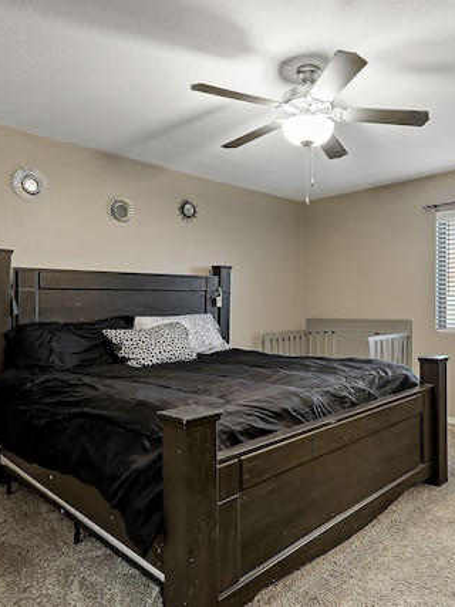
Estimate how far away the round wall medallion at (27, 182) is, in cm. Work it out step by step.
Opposite edges: (10, 183), (48, 183)
Actual size ≈ 27.1 cm
Size in the image = 48 − 10 = 38 px
Focal length ≈ 460 px
Distance from the camera = focal length × actual size / size in the image = 460 × 27.1 / 38 = 328.1 cm
